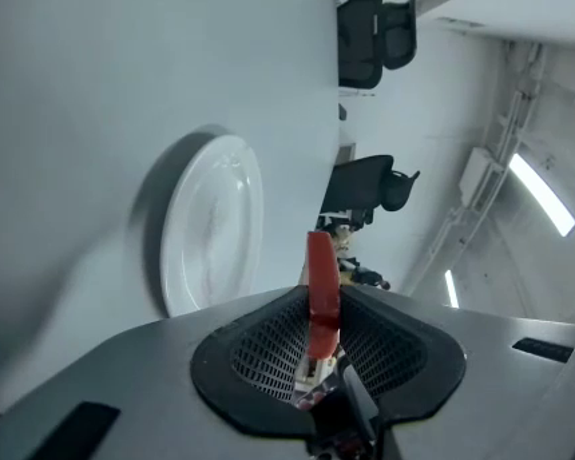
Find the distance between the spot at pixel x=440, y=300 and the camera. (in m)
4.07

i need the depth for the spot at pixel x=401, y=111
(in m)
2.47

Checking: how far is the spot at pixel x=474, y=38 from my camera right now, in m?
1.28

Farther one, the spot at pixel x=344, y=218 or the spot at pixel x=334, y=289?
spot at pixel x=344, y=218

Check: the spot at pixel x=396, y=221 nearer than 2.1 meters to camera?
No

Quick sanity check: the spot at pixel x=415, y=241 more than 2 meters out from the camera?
Yes

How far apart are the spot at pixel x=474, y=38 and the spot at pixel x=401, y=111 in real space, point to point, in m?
1.63

